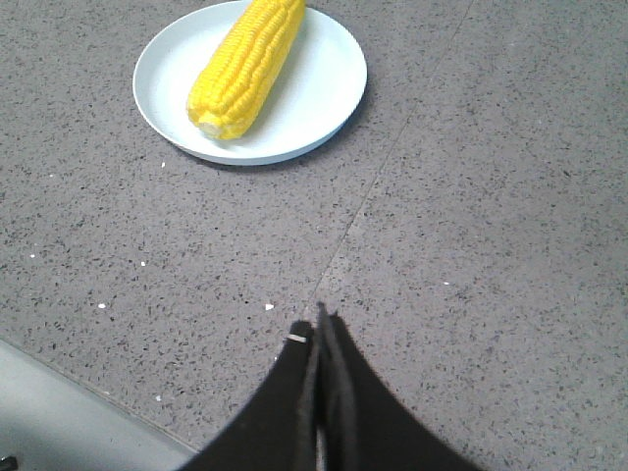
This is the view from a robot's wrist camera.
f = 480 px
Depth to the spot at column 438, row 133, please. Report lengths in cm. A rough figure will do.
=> approx. 38 cm
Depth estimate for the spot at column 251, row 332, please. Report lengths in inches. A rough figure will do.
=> approx. 11 in
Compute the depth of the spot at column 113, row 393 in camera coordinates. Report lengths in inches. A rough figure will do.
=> approx. 11 in
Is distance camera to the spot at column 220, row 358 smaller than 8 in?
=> nope
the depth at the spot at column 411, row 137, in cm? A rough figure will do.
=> approx. 38 cm
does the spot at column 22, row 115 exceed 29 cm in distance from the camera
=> yep
